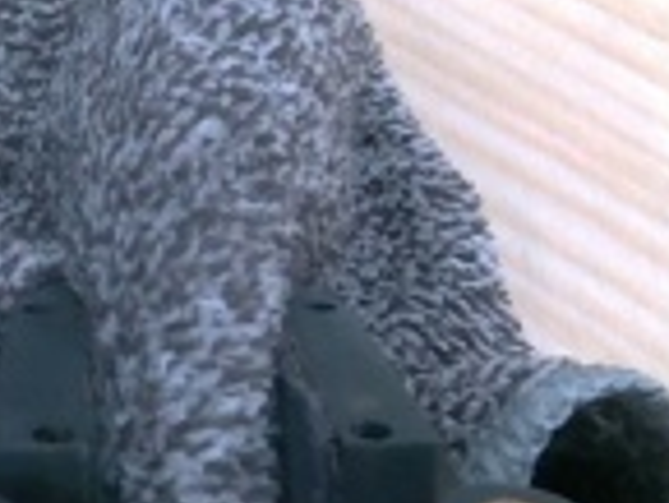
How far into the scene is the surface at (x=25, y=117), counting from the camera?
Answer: 0.093 m.
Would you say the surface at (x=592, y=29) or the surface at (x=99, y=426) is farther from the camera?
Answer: The surface at (x=592, y=29).
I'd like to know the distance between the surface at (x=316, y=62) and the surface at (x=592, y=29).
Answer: 0.087 m.
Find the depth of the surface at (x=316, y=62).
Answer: 0.089 m.
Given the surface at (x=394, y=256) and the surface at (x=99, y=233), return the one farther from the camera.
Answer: The surface at (x=394, y=256).
